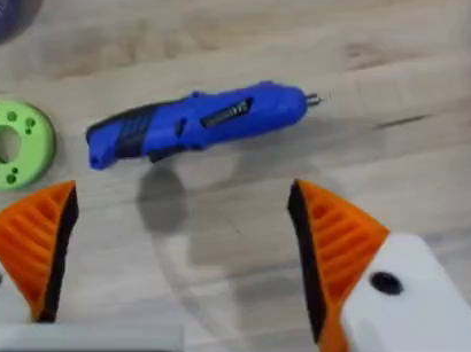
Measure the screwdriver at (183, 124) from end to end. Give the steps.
Physical size ≈ 19.7 cm
Edge pixels: (89, 149), (303, 93)
Apparent size = √((303 − 89)² + (149 − 93)²) = 221 px
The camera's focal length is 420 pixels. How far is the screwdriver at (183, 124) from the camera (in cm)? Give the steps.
Distance = focal length × physical size ÷ apparent size = 420 × 19.7 ÷ 221 = 37.4 cm
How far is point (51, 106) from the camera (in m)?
0.422
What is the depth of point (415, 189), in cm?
40.0
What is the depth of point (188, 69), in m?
0.416
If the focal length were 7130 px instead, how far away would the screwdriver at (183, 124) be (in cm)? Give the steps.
Distance = focal length × physical size ÷ apparent size = 7130 × 19.7 ÷ 221 = 635.6 cm
